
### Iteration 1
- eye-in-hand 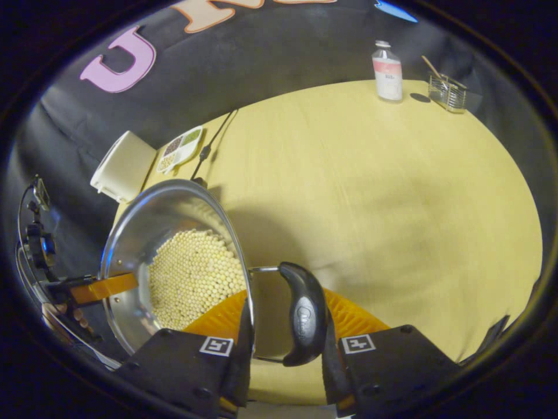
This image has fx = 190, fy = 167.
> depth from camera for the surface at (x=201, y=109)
Around 41.9 centimetres.
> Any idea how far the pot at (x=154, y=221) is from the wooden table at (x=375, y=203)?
29.3 centimetres or so.
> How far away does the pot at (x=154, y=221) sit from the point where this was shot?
Estimated at 22.3 centimetres.

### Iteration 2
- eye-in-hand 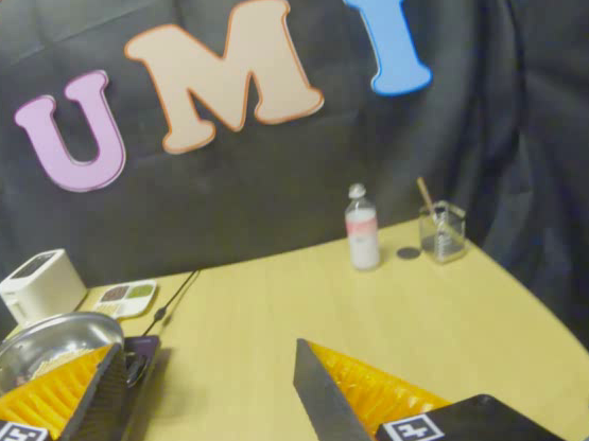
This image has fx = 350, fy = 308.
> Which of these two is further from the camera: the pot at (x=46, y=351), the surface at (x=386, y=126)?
The surface at (x=386, y=126) is further.
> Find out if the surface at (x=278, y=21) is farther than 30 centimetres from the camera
yep
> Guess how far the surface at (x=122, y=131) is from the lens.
67.1 centimetres, roughly.
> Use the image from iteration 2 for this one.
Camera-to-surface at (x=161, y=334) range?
Looks like 57.3 centimetres.
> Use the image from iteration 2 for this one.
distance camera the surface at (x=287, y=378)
Roughly 43.6 centimetres.
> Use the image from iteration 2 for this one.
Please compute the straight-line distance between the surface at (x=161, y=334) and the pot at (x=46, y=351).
Straight line: 22.6 centimetres.
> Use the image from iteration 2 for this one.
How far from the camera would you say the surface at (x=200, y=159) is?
The camera is 71.9 centimetres from the surface at (x=200, y=159).
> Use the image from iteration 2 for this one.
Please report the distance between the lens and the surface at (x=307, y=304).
The camera is 60.6 centimetres from the surface at (x=307, y=304).
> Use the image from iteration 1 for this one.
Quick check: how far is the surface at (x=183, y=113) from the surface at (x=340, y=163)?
Roughly 46.5 centimetres.
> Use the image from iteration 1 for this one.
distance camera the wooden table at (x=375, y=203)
19.8 centimetres or so.
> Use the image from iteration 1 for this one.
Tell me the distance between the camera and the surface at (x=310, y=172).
Estimated at 24.6 centimetres.
